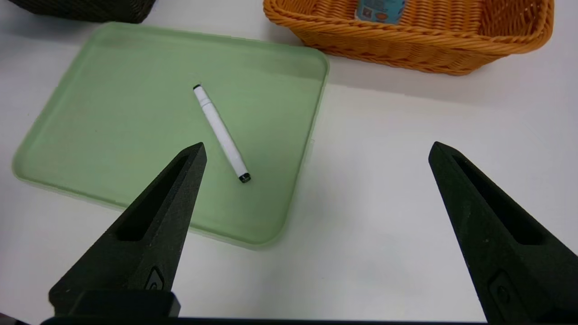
Operator: How far do you reckon point <38, 153> is from the green tray at <112, 112>? Use metres. Roughly is fine.
Robot: 0.11 m.
Operator: Estimate the camera's range to point <314, 58>. Use metres. Roughly is fine.
Robot: 0.40 m.
Operator: Which sits closer to the camera, point <38, 153> or point <553, 182>, in this frame?
Robot: Point <553, 182>.
Operator: Who's farther from the camera here, point <133, 39> or the white marker at <221, 132>?
Robot: Point <133, 39>.
Operator: What's the depth to the green tray at <112, 112>? Use metres. Roughly is fine.
Robot: 0.41 m.
Operator: Determine whether point <213, 110> is positioned at a distance of less than 0.18 m from the camera. Write 1 for yes and 0 for no.
Robot: 0
Operator: Answer this for the image: point <44, 90> closer to the camera than point <450, 181>? Write 1 for yes and 0 for no.
Robot: 0
